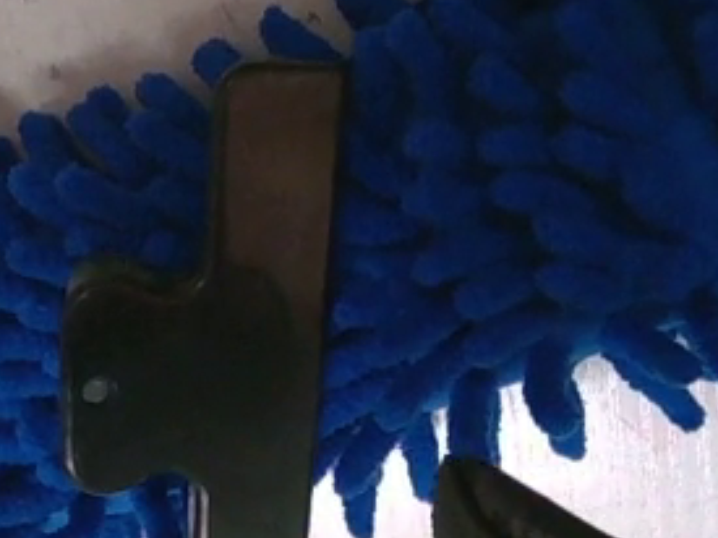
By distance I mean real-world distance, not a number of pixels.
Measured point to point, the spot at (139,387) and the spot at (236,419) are 1.7 cm apart.
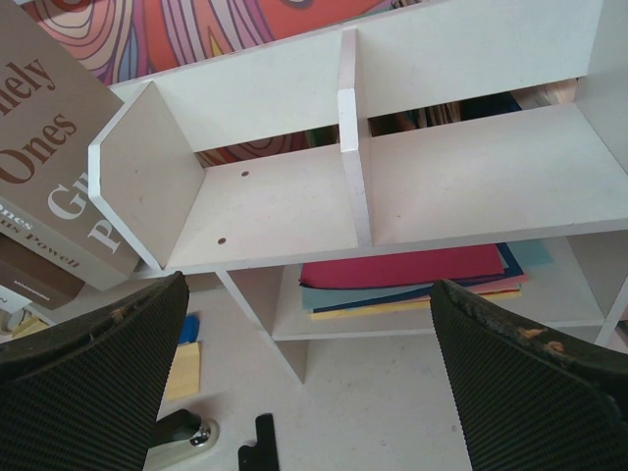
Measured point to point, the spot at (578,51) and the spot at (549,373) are 33.3 cm apart.
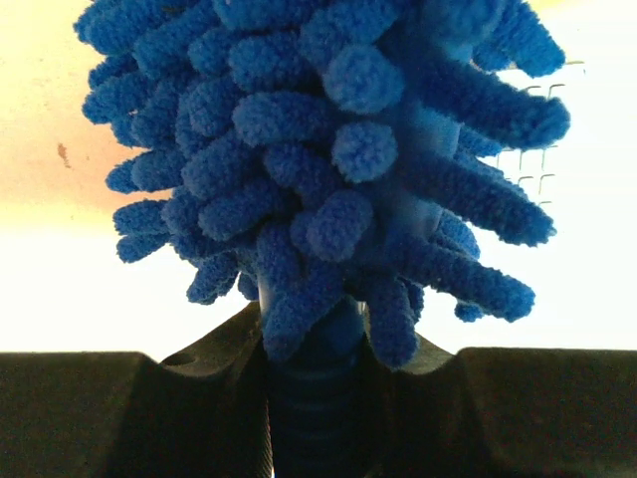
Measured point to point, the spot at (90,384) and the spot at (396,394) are 4.4 cm apart.
